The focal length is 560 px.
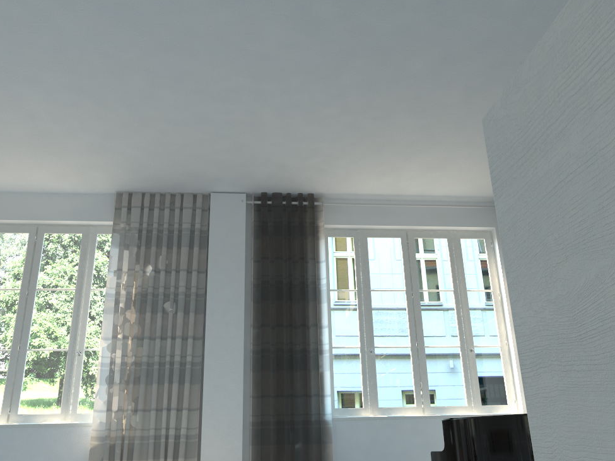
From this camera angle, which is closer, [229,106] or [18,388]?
[229,106]

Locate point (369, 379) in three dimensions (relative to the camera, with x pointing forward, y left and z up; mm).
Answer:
(5640, -630, -1504)

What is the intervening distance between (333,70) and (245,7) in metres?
0.87

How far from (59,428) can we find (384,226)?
3792 millimetres

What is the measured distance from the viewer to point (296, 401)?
5393mm

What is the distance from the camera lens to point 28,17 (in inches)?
138

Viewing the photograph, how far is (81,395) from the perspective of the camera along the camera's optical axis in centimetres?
531

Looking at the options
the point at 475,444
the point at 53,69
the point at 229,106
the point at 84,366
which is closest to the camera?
the point at 475,444

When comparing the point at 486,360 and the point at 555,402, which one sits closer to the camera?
the point at 555,402

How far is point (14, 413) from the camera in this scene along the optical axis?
17.0 ft

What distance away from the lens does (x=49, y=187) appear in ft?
18.9

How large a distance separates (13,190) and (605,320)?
636 centimetres

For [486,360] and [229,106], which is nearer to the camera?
[229,106]

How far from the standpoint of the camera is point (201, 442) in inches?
200

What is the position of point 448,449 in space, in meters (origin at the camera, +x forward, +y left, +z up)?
(3.61, -0.91, -1.42)

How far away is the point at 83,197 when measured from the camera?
5.92 meters

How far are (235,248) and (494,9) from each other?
3.33m

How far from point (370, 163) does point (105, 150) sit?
248cm

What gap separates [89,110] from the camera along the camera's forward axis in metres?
4.48

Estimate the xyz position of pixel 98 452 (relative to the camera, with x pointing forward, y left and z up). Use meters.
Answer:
(4.98, 1.87, -1.99)

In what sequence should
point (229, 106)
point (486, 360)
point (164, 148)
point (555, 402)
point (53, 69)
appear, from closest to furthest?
point (555, 402) < point (53, 69) < point (229, 106) < point (164, 148) < point (486, 360)

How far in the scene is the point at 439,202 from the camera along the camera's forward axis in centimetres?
634

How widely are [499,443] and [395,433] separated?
2262mm
